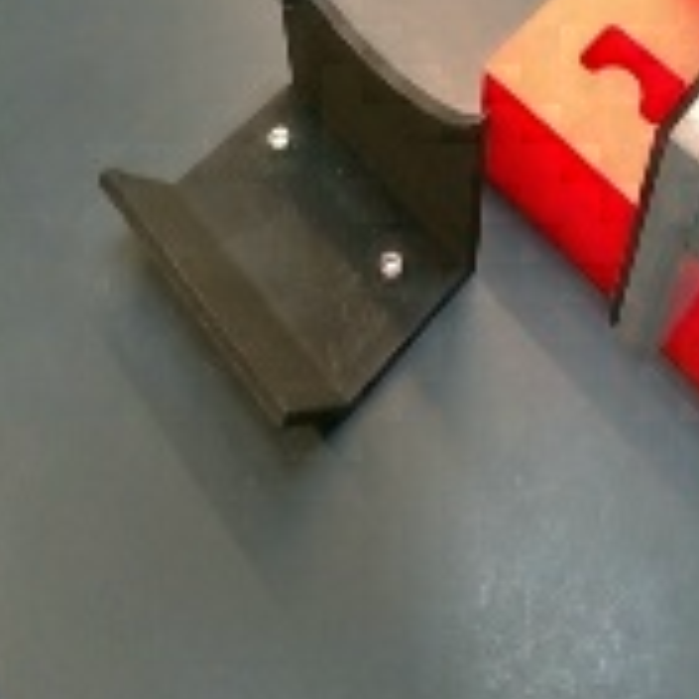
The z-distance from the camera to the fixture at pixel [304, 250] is 13.4in.
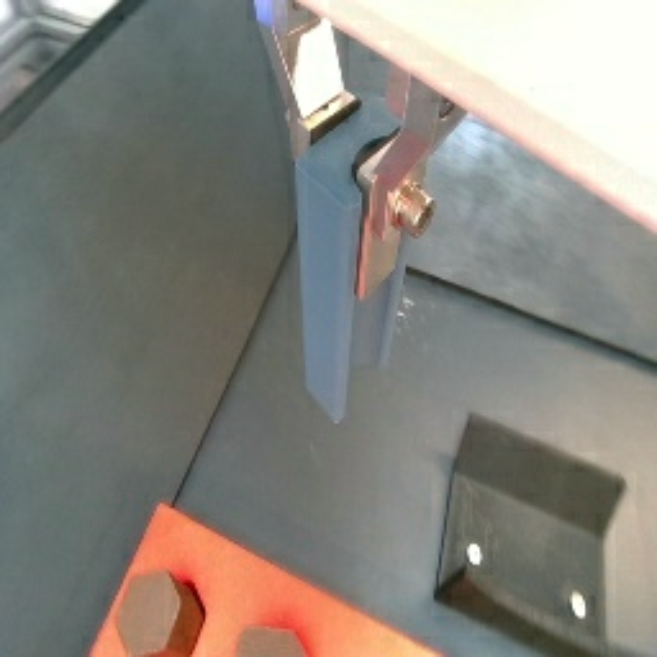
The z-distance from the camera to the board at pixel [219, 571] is 10.2in.
